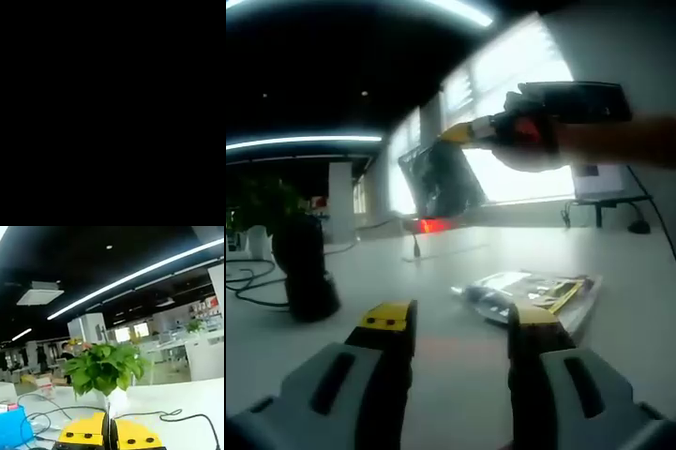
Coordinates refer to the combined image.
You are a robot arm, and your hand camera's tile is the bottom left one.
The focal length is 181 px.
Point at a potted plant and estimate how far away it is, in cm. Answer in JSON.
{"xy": [106, 366], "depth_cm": 70.7}
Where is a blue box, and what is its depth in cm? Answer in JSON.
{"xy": [1, 428], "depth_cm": 45.1}
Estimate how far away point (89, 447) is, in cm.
6.6
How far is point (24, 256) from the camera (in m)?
2.55
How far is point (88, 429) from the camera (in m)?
0.08
